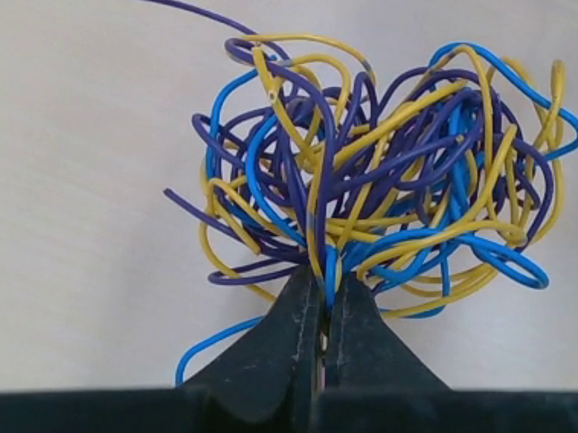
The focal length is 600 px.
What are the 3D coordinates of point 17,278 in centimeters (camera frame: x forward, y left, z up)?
(24.9, 10.7, -2.5)

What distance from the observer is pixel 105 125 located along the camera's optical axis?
264 mm

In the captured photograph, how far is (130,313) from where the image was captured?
24.7 cm

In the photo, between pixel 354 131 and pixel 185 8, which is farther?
pixel 185 8

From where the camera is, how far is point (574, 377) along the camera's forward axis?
243 mm

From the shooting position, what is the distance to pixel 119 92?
26.7 cm

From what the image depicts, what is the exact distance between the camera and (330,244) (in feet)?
0.437

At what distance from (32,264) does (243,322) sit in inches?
3.43

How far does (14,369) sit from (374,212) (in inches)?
6.86

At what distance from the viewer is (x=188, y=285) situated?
0.249 m

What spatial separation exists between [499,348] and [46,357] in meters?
0.183

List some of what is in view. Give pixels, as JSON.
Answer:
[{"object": "cables", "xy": [372, 185]}]

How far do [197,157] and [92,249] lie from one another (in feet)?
0.186

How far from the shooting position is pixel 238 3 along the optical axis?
0.277 m

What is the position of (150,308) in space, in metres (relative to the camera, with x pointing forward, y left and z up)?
(0.247, 0.055, -0.037)

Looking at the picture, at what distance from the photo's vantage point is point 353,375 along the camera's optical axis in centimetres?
8.1

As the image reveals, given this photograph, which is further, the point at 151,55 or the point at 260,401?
the point at 151,55

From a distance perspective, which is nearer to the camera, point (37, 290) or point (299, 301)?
point (299, 301)
